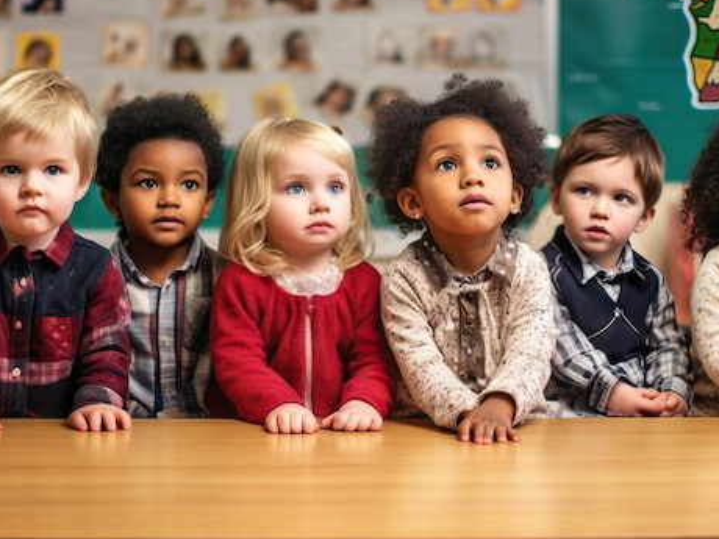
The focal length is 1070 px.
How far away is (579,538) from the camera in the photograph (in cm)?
103

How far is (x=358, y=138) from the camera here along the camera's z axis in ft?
12.0

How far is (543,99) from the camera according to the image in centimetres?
358

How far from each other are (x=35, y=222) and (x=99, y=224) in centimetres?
205

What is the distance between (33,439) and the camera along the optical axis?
4.86ft

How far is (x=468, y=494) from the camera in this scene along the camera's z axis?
1185 mm

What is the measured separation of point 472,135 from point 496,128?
6 centimetres

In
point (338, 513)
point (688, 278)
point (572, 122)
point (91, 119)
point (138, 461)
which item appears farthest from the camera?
point (572, 122)

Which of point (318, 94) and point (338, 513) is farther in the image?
point (318, 94)

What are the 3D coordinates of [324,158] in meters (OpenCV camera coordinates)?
(-0.06, -0.19, 1.80)

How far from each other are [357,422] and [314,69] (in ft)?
7.39

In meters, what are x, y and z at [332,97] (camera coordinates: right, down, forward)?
(-0.09, -0.59, 3.64)

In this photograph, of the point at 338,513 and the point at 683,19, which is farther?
the point at 683,19

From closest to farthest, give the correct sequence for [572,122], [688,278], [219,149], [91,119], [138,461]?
[138,461]
[91,119]
[219,149]
[688,278]
[572,122]

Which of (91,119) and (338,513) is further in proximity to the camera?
(91,119)

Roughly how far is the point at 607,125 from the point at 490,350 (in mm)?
582

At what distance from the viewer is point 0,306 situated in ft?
5.54

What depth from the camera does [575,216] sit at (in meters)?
2.00

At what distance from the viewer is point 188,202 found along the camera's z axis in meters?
1.90

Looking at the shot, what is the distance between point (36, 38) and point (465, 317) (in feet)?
8.02

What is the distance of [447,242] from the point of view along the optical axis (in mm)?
1745

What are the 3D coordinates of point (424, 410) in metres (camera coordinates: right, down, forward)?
(0.10, 0.21, 1.64)

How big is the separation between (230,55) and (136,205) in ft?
6.08
